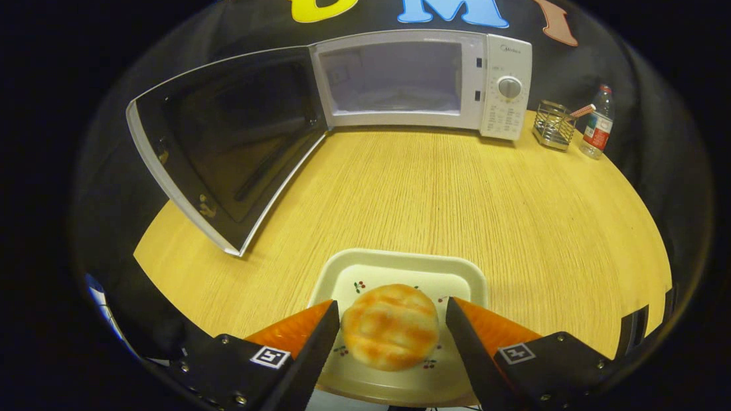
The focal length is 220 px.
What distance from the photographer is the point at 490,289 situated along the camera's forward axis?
159 mm

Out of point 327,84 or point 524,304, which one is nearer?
point 524,304

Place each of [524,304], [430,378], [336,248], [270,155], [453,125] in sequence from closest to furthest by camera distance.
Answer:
1. [430,378]
2. [524,304]
3. [336,248]
4. [270,155]
5. [453,125]

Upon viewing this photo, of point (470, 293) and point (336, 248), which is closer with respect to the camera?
point (470, 293)

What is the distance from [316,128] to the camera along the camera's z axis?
1.310 ft

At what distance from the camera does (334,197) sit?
0.965 feet

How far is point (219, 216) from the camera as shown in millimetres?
207

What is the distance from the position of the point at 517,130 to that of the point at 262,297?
47.7 centimetres

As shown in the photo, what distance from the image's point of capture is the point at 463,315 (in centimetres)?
10.8

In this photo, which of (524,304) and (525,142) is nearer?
(524,304)

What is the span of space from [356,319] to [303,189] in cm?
24.4

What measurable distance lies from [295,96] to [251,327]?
1.271 ft

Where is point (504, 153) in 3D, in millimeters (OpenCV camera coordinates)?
(236, -110, 312)

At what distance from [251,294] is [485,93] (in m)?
0.457

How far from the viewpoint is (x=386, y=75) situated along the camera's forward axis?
0.339 metres

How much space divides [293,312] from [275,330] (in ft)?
0.315

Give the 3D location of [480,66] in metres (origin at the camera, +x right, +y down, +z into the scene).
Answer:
(0.164, -0.252, 0.232)

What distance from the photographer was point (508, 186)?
0.253m

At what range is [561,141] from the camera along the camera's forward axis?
28.7 centimetres

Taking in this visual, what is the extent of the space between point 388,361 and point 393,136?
1.308ft

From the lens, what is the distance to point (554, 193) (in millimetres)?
223

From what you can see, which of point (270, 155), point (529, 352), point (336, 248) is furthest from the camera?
point (270, 155)

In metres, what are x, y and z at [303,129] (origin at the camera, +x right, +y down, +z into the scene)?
(-0.115, -0.159, 0.363)
